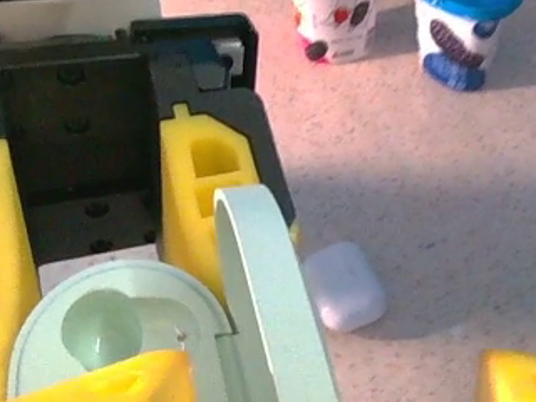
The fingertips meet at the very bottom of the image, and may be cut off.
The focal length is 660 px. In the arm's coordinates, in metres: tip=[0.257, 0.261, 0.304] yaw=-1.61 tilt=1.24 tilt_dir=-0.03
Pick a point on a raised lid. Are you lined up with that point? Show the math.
Raised lid: at (288, 352)
Going straight down, the gripper lands at: (333, 384)
Offset right in the image ≈ -0.006 m
Offset up in the image ≈ 0.002 m
Image right, in the arm's axes = (cos(yaw), sin(yaw)) = (cos(-1.61), sin(-1.61)) = (-0.039, -0.999)
Image up, in the arm's axes = (-sin(yaw), cos(yaw)) = (0.999, -0.039)
Move = offset right × image right + offset up × image up = -0.006 × (-0.039, -0.999) + 0.002 × (0.999, -0.039) = (0.002, 0.006) m
Goal = tip + move = (0.257, 0.261) + (0.002, 0.006) = (0.259, 0.267) m
Distance to move = √(0.002² + 0.006²) = 0.006 m
Lined up (within 0.02 m)? 0.006 < 0.02, so yes
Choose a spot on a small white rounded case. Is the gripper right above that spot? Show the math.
Small white rounded case: at (344, 285)
Going straight down, the gripper lands at: (333, 384)
Offset right in the image ≈ 0.003 m
Offset up in the image ≈ 0.187 m
Image right, in the arm's axes = (cos(yaw), sin(yaw)) = (cos(-1.61), sin(-1.61)) = (-0.039, -0.999)
Image up, in the arm's axes = (-sin(yaw), cos(yaw)) = (0.999, -0.039)
Move = offset right × image right + offset up × image up = 0.003 × (-0.039, -0.999) + 0.187 × (0.999, -0.039) = (0.187, -0.010) m
Goal = tip + move = (0.257, 0.261) + (0.187, -0.010) = (0.444, 0.251) m
Distance to move = √(0.187² + (-0.010)²) = 0.187 m
Lined up (within 0.02 m)? 0.187 ≥ 0.02, so no
